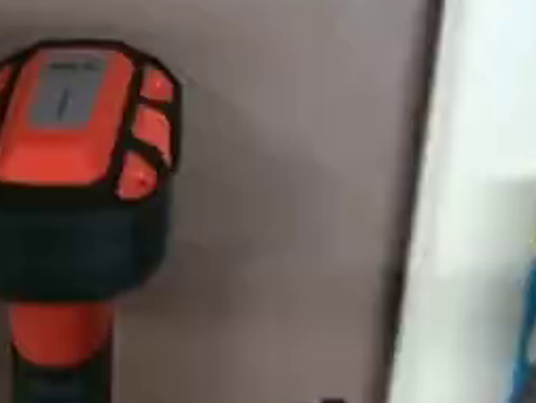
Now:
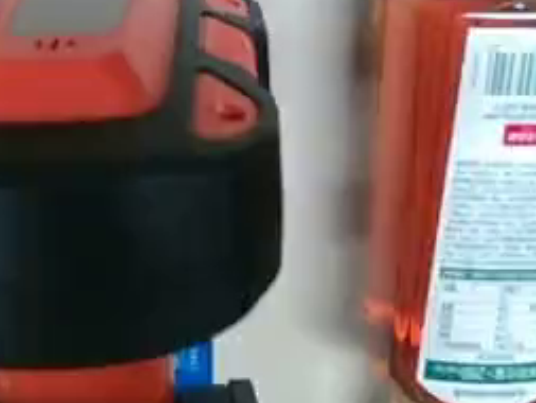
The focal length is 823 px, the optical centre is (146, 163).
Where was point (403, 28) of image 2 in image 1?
out of view
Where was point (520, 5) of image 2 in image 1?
out of view
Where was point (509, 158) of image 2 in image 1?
out of view
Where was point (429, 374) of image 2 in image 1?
out of view
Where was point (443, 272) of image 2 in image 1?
out of view
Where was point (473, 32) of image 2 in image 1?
out of view
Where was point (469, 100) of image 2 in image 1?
out of view
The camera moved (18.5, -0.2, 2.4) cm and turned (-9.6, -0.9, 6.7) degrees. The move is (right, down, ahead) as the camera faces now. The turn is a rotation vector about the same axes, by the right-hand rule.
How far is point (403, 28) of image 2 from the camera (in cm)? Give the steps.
Match in image 1: out of view, so can't triangulate
Depth ≈ 23.2 cm
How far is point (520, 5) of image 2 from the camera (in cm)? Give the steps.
Match in image 1: out of view, so can't triangulate
Depth ≈ 20.9 cm
